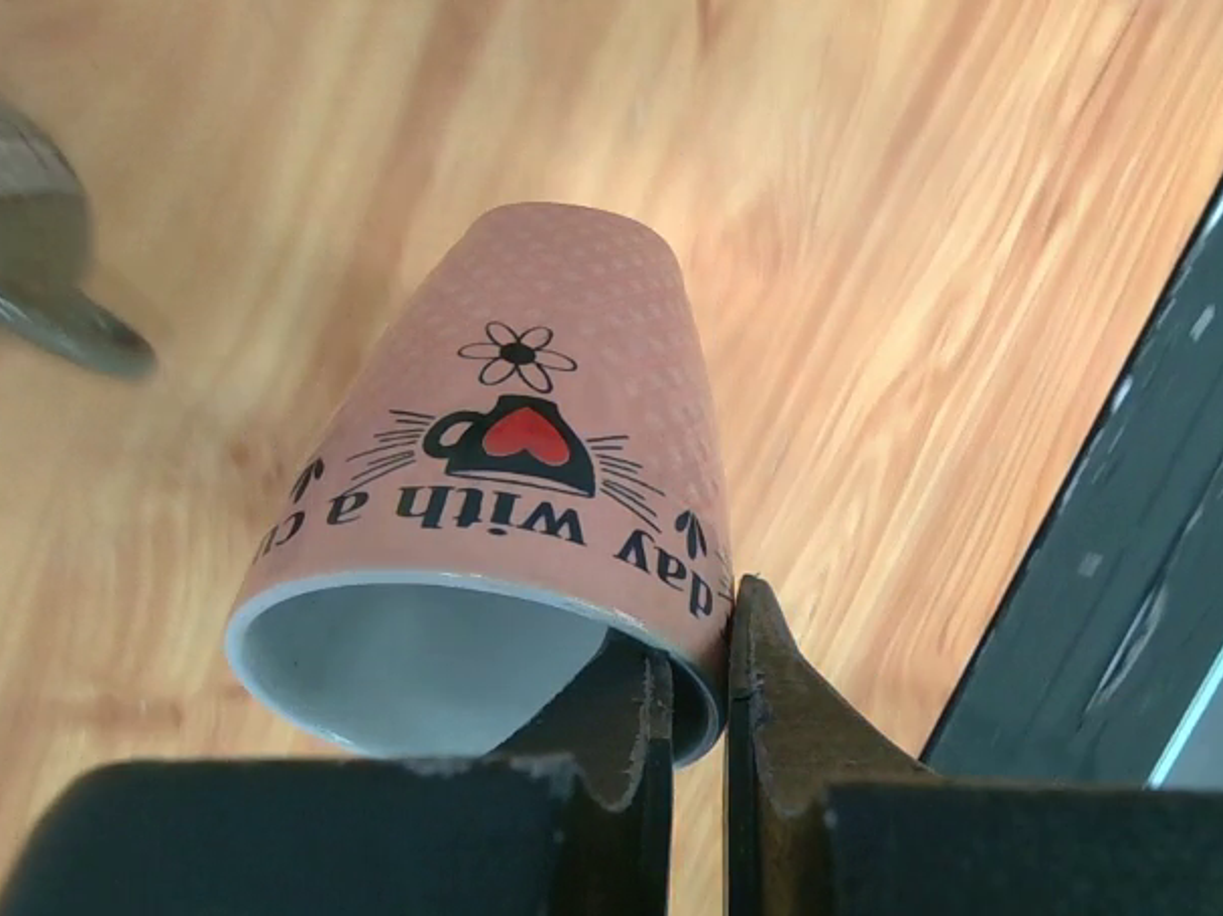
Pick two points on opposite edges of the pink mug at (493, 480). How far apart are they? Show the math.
Real size ≈ 6.0 cm
Endpoints: (300, 477), (722, 485)
Size in the image = √((722 − 300)² + (485 − 477)²) = 422 px
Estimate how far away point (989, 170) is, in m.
0.306
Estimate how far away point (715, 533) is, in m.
0.131
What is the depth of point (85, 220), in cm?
23.0
